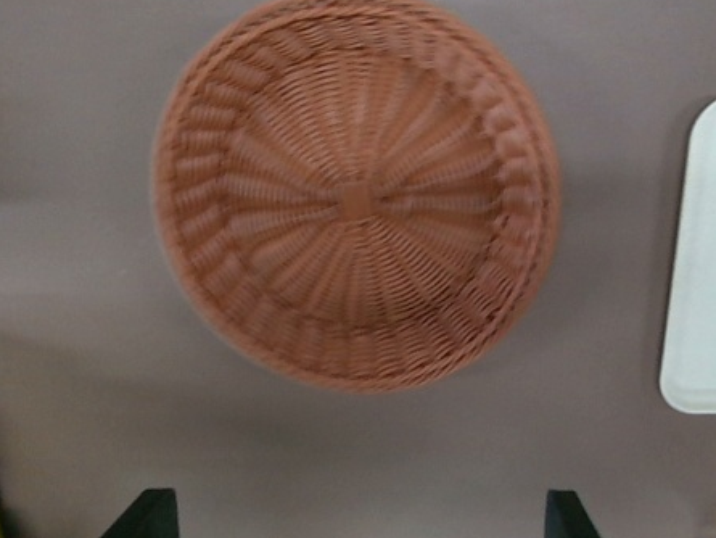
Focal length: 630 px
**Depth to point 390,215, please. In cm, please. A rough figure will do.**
49 centimetres

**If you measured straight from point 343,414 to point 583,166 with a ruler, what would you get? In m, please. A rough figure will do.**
0.30 metres

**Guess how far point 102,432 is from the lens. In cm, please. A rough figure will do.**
61 centimetres

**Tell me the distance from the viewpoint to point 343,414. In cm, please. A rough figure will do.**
57 centimetres

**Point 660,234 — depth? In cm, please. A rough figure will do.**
48 centimetres

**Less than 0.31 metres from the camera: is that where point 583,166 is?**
no

